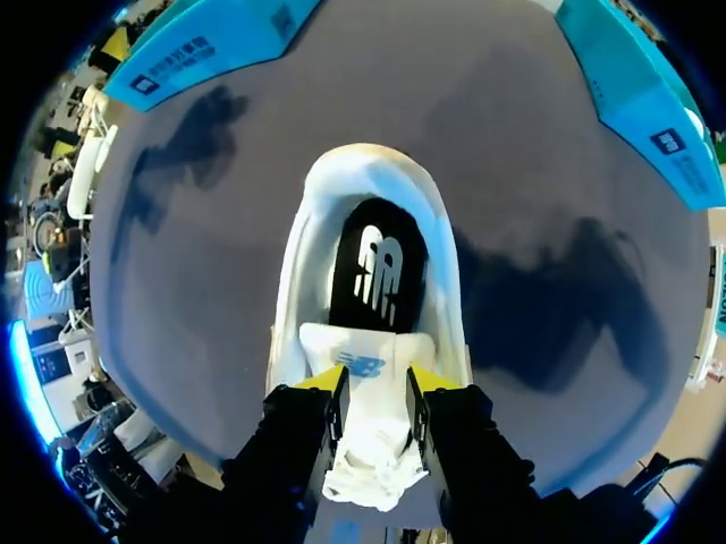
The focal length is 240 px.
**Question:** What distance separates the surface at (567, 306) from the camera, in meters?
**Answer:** 0.179m

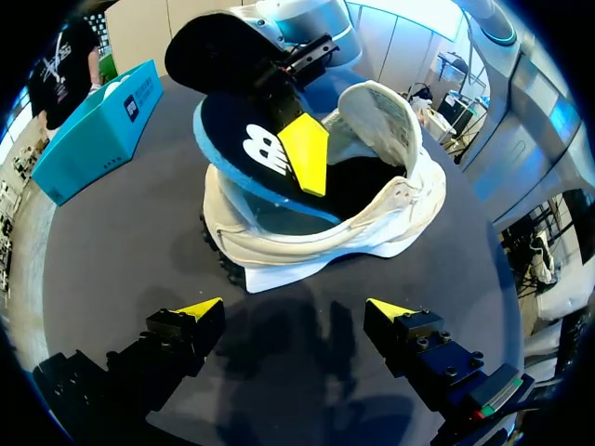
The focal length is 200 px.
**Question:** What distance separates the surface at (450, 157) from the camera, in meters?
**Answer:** 0.318m

